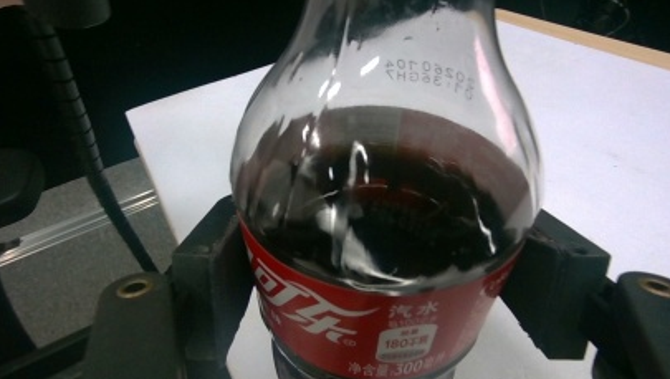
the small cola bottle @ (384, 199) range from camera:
0.063 meters.
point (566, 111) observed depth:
0.329 meters.
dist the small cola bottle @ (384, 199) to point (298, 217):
0.015 meters.
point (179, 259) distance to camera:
0.067 meters.
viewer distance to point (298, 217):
0.064 meters.
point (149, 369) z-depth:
0.047 meters.
